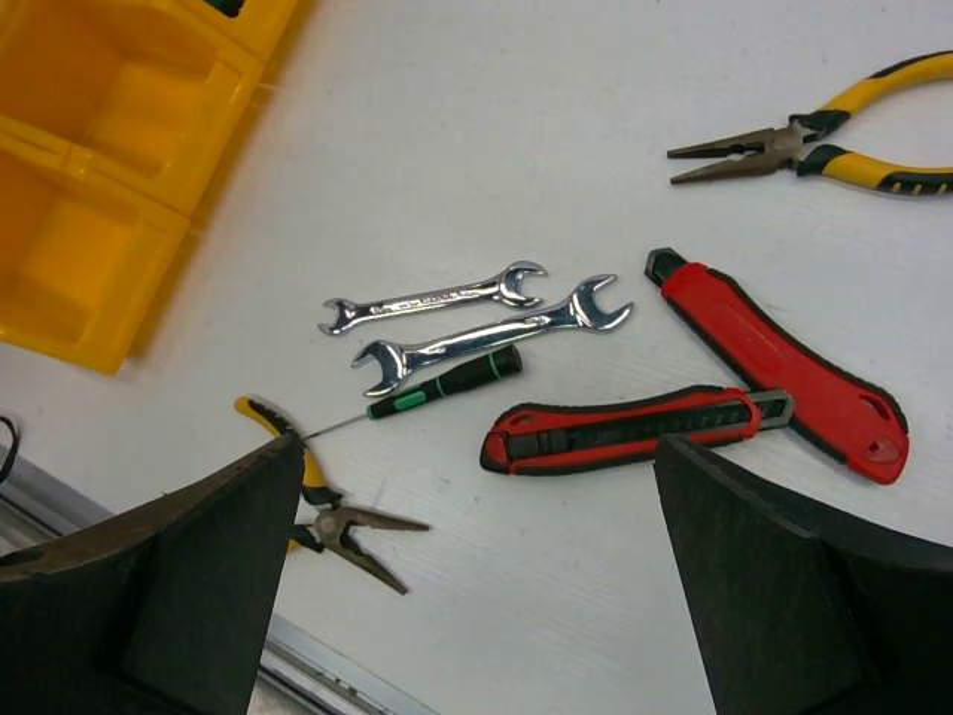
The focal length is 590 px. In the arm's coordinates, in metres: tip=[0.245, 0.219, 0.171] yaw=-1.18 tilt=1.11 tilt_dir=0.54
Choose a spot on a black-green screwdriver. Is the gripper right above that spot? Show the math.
Black-green screwdriver: at (441, 385)
Spot straight below the gripper: (576, 481)
Gap right in the image ≈ -0.073 m
Gap up in the image ≈ 0.055 m
Image right, in the arm's axes = (cos(yaw), sin(yaw)) = (cos(-1.18), sin(-1.18)) = (0.381, -0.925)
Image up, in the arm's axes = (-sin(yaw), cos(yaw)) = (0.925, 0.381)
Move = gap right × image right + gap up × image up = -0.073 × (0.381, -0.925) + 0.055 × (0.925, 0.381) = (0.023, 0.088) m
New position = tip + move = (0.245, 0.219) + (0.023, 0.088) = (0.268, 0.307) m
Length of the move = √(0.023² + 0.088²) = 0.091 m
Lined up (within 0.02 m)? 0.091 ≥ 0.02, so no
